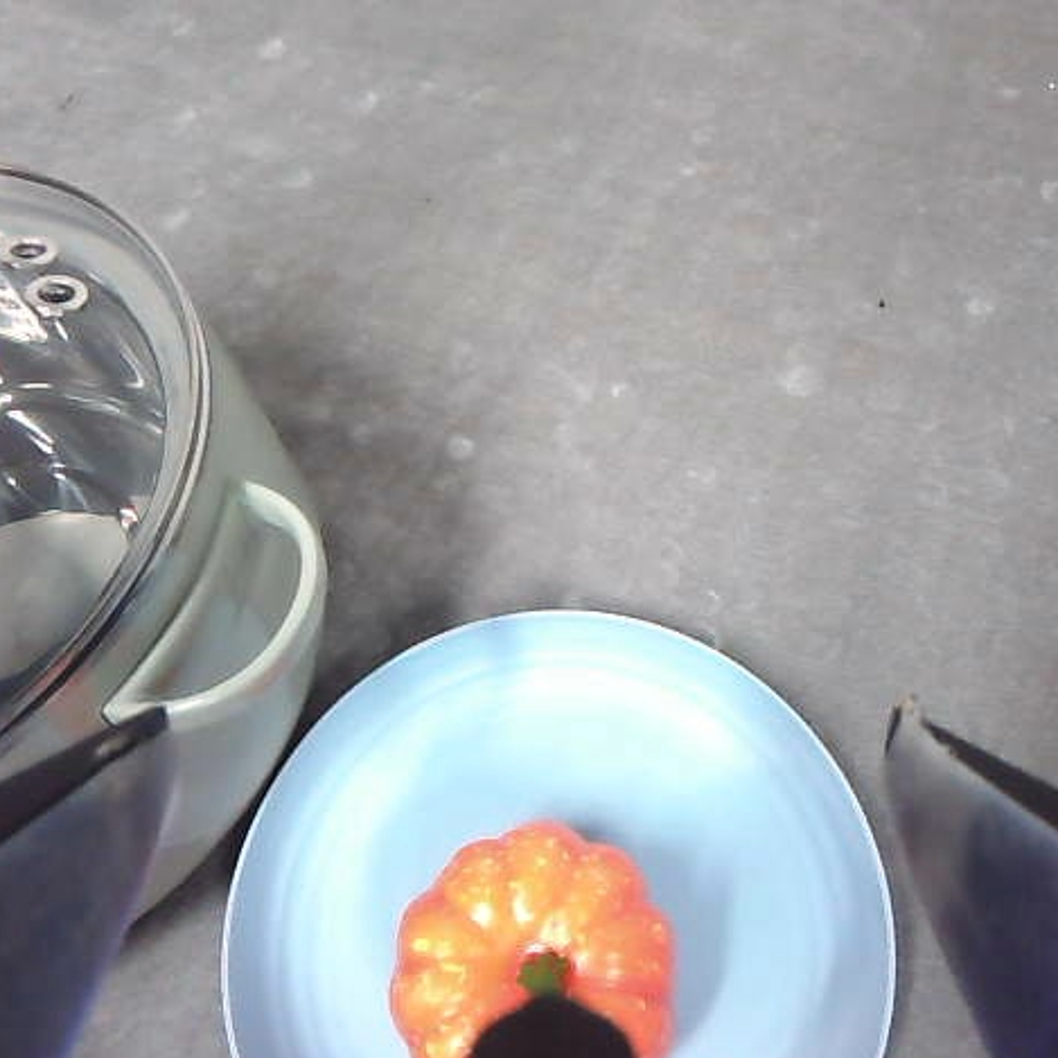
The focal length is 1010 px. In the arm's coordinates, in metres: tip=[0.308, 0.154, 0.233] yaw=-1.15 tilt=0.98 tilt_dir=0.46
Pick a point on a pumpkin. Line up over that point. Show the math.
Pumpkin: at (531, 912)
Spot straight below the gripper: (561, 986)
Offset right in the picture ≈ -0.007 m
Offset up in the picture ≈ 0.018 m
Picture right, in the arm's axes = (cos(yaw), sin(yaw)) = (cos(-1.15), sin(-1.15)) = (0.408, -0.913)
Picture up, in the arm's axes = (-sin(yaw), cos(yaw)) = (0.913, 0.408)
Move = offset right × picture right + offset up × picture up = -0.007 × (0.408, -0.913) + 0.018 × (0.913, 0.408) = (0.014, 0.014) m
Target = tip + move = (0.308, 0.154) + (0.014, 0.014) = (0.322, 0.168) m
Distance to move = √(0.014² + 0.014²) = 0.01980 m
Lined up before moving (within 0.02 m)? 0.01980 < 0.02, so yes
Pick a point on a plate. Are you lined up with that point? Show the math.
Plate: at (540, 723)
Spot straight below the gripper: (561, 986)
Offset right in the picture ≈ -0.007 m
Offset up in the picture ≈ 0.096 m
Picture right, in the arm's axes = (cos(yaw), sin(yaw)) = (cos(-1.15), sin(-1.15)) = (0.408, -0.913)
Picture up, in the arm's axes = (-sin(yaw), cos(yaw)) = (0.913, 0.408)
Move = offset right × picture right + offset up × picture up = -0.007 × (0.408, -0.913) + 0.096 × (0.913, 0.408) = (0.085, 0.046) m
Target = tip + move = (0.308, 0.154) + (0.085, 0.046) = (0.393, 0.200) m
Distance to move = √(0.085² + 0.046²) = 0.097 m
Lined up (within 0.02 m)? 0.097 ≥ 0.02, so no
